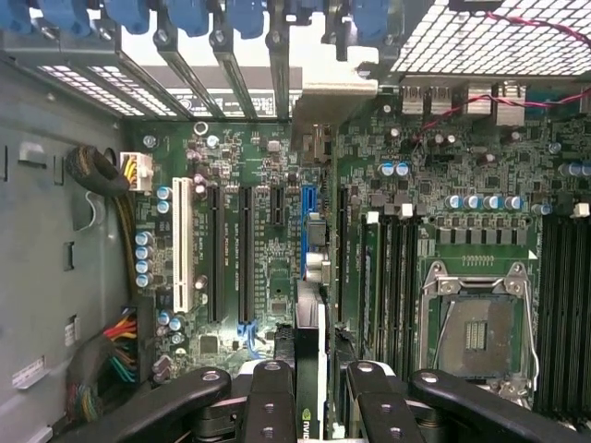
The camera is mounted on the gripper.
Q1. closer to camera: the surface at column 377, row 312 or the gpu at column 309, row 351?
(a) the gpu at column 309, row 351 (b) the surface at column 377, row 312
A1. a

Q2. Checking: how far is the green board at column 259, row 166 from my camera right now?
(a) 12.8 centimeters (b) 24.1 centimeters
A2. b

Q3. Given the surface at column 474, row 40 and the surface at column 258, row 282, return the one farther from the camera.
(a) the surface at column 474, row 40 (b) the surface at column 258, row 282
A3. b

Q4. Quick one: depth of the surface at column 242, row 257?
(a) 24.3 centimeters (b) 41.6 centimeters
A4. a

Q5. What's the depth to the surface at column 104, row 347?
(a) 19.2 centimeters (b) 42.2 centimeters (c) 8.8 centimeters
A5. a

